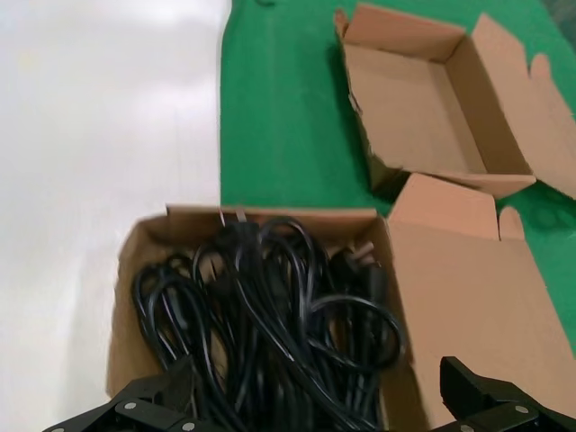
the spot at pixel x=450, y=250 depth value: 34 centimetres
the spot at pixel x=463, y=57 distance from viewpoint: 50 centimetres
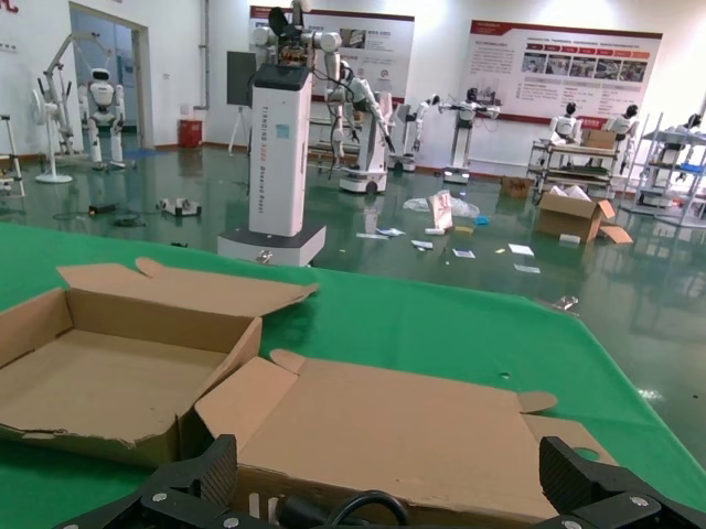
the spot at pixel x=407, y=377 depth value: 49 centimetres
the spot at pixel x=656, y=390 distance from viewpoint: 211 centimetres
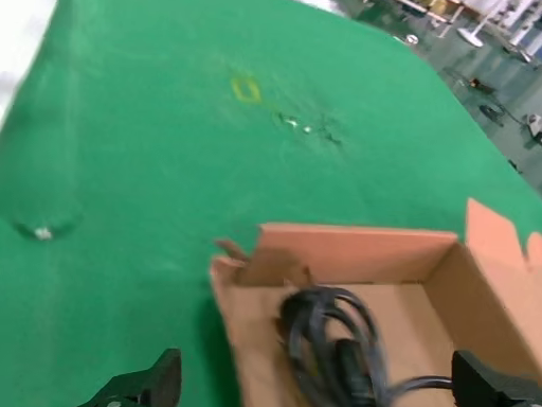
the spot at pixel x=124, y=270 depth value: 25 centimetres
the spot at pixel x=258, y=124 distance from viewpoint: 41 centimetres
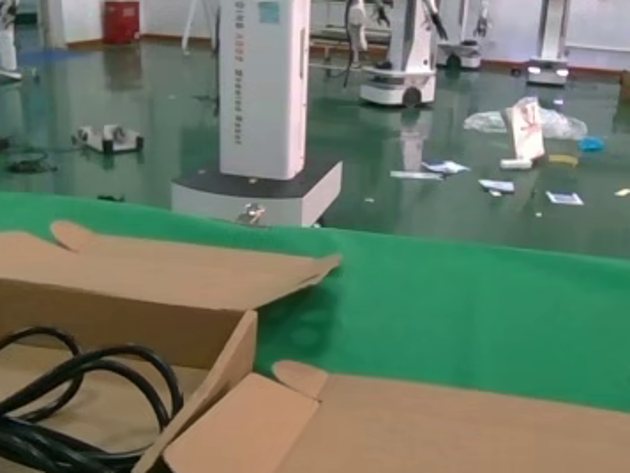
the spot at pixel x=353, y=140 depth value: 473 centimetres
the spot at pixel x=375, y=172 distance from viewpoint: 407 centimetres
